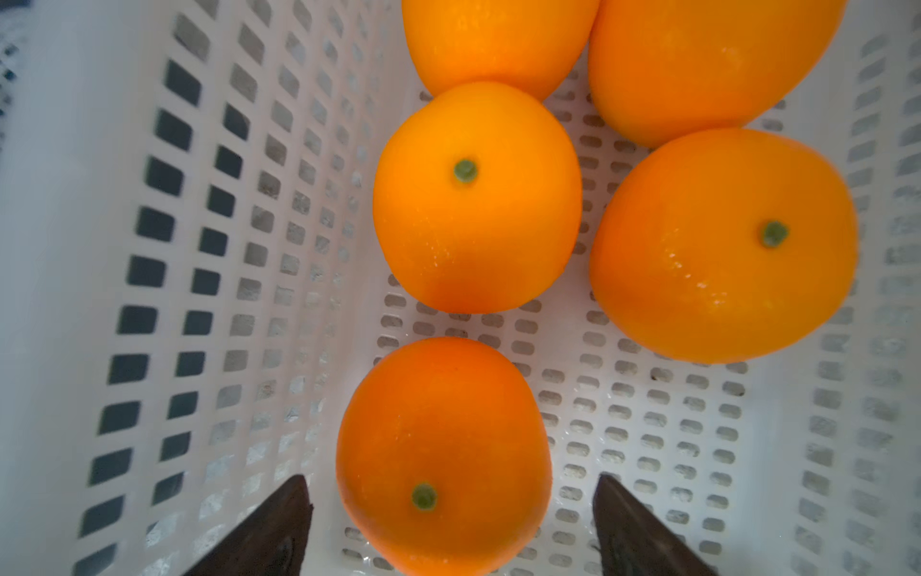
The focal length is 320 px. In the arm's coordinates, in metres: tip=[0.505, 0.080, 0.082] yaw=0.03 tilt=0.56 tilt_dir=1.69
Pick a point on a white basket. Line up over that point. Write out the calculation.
White basket: pixel (769, 452)
Going straight down, the gripper lands at: (447, 490)
Error right in the picture: about 0.138 m
Error up in the picture: about -0.003 m
Picture right, in the arm's axes = (cos(yaw), sin(yaw)) = (cos(0.03), sin(0.03)) = (1.000, 0.030)
Picture up, in the arm's axes = (-sin(yaw), cos(yaw)) = (-0.030, 1.000)
Move = error right * picture right + error up * picture up = 0.138 * (1.000, 0.030) + (-0.003) * (-0.030, 1.000) = (0.138, 0.001) m
New position = tip + move = (0.505, 0.080) + (0.138, 0.001) = (0.643, 0.081) m
Length of the move = sqrt(0.138^2 + 0.001^2) = 0.138 m
Lined up to begin with (within 0.02 m)? 0.138 >= 0.02, so no
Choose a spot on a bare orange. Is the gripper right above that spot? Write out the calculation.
Bare orange: pixel (724, 250)
Going straight down, the gripper lands at: (447, 490)
Error right in the picture: about 0.080 m
Error up in the picture: about 0.066 m
Picture right, in the arm's axes = (cos(yaw), sin(yaw)) = (cos(0.03), sin(0.03)) = (1.000, 0.030)
Picture up, in the arm's axes = (-sin(yaw), cos(yaw)) = (-0.030, 1.000)
Move = error right * picture right + error up * picture up = 0.080 * (1.000, 0.030) + 0.066 * (-0.030, 1.000) = (0.078, 0.068) m
New position = tip + move = (0.505, 0.080) + (0.078, 0.068) = (0.583, 0.148) m
Length of the move = sqrt(0.078^2 + 0.068^2) = 0.103 m
Lined up (within 0.02 m)? 0.103 >= 0.02, so no
